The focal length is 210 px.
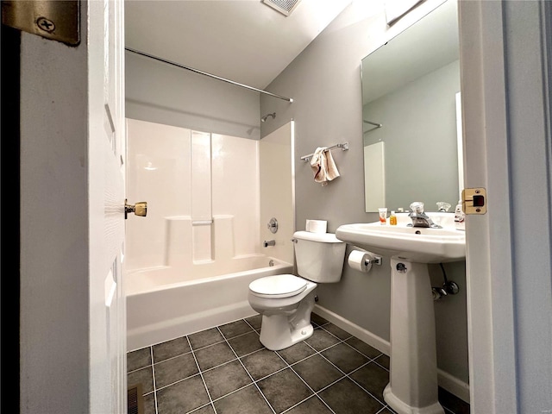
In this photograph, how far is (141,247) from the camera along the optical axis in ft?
6.38

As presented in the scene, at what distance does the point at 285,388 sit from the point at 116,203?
47.1 inches

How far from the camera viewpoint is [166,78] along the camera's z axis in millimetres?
2076

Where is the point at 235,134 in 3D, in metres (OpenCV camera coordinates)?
(-0.47, -0.83, 2.46)

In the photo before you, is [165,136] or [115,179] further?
[165,136]

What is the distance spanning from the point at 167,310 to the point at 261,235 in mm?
1266

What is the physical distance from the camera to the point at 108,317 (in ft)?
1.05

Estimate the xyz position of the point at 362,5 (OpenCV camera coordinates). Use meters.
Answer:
(0.57, -1.33, 1.41)

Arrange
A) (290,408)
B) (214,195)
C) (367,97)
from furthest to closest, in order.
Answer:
(214,195) → (367,97) → (290,408)

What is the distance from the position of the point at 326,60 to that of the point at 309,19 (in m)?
0.30

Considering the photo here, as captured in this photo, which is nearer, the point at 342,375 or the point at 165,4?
the point at 342,375

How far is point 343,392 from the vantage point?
1.07 metres

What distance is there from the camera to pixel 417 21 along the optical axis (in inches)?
45.6

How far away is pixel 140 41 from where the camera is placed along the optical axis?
5.84ft

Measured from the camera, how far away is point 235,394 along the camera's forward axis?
106cm

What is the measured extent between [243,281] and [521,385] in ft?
5.26

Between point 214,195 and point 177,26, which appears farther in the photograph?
point 214,195

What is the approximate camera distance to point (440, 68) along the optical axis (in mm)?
1082

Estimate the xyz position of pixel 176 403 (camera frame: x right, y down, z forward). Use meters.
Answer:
(-0.47, 0.93, 1.02)

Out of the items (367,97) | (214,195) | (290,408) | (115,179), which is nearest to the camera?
(115,179)

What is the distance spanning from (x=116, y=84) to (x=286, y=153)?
169cm

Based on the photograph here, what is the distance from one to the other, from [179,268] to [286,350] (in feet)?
4.20

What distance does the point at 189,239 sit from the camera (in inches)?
85.3
